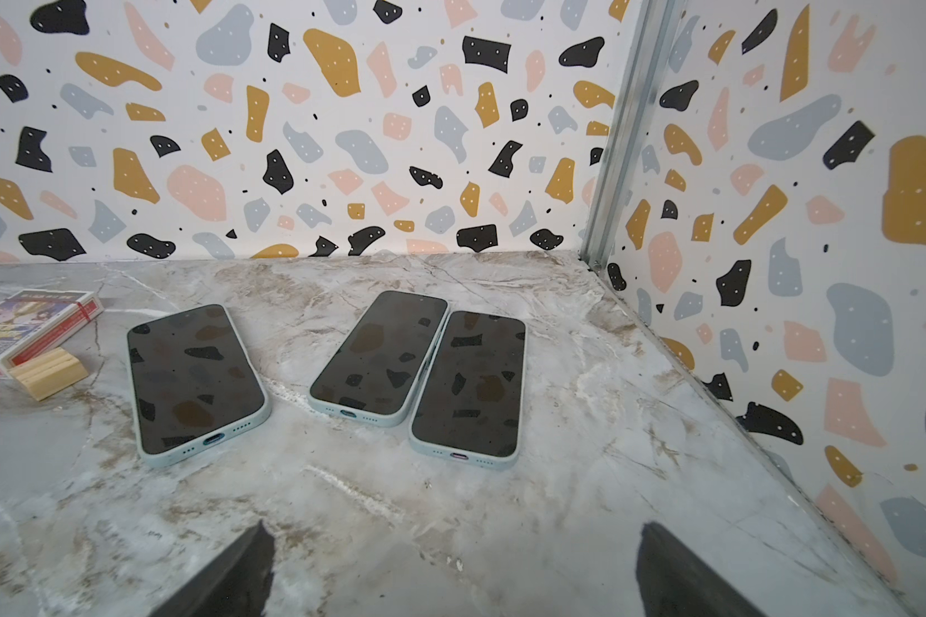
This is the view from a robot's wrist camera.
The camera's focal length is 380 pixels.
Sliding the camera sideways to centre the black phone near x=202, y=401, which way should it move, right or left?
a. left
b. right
a
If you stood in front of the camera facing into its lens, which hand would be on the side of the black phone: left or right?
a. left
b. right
b
